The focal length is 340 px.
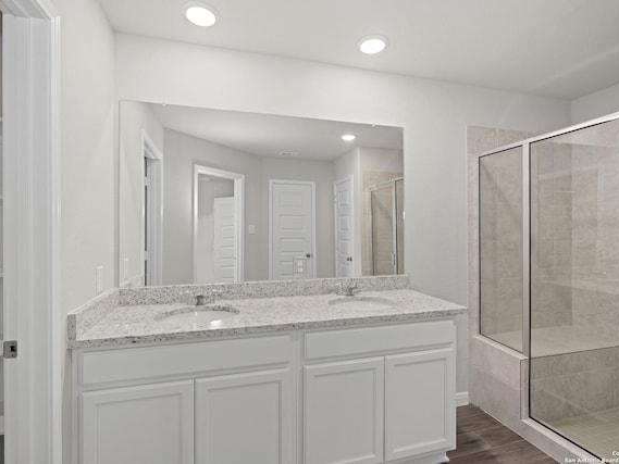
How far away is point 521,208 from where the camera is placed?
93.3 inches

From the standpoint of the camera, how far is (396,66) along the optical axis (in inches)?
92.9

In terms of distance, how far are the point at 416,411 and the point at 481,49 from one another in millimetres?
2194

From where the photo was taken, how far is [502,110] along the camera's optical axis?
9.02 feet

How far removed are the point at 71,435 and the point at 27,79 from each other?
1.35m

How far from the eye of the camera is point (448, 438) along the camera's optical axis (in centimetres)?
188

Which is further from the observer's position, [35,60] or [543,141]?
[543,141]

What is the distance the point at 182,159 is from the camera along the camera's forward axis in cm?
211

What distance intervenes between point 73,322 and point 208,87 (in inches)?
58.0

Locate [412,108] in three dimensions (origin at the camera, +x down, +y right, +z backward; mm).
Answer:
(-908, 758, -2499)

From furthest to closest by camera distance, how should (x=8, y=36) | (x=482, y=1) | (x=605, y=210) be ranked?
(x=605, y=210)
(x=482, y=1)
(x=8, y=36)

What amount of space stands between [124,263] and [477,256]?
8.09 feet

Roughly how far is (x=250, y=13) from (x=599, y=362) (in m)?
2.99

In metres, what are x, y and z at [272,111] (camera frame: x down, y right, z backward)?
(-0.78, -0.24, -2.19)

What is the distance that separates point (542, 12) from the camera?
1.79 m

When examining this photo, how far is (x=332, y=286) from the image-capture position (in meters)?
2.30

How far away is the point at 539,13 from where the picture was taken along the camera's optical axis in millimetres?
1803

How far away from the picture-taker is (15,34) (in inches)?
46.0

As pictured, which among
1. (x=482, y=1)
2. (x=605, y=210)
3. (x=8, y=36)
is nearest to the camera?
(x=8, y=36)

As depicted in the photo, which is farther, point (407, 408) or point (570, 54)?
point (570, 54)

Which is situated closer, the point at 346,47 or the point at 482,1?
the point at 482,1

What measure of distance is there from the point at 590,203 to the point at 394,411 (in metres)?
1.75

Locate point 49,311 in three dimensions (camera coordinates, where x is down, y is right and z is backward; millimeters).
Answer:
(278, -908, -1193)
